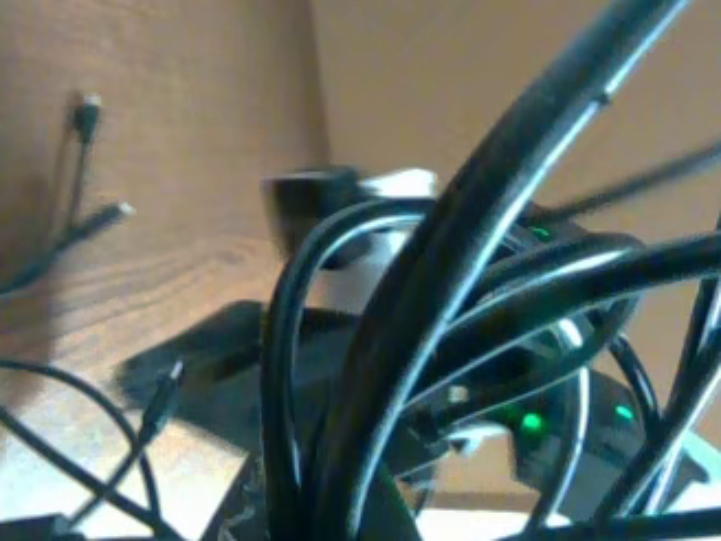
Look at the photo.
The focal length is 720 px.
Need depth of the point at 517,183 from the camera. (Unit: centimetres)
around 6.6 cm
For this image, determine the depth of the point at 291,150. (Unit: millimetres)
around 756 mm
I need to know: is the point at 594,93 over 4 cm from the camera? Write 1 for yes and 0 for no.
1
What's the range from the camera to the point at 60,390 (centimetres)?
around 32.3 cm
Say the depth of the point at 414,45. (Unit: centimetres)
around 91.1 cm
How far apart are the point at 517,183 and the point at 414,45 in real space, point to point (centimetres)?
around 89.3 cm
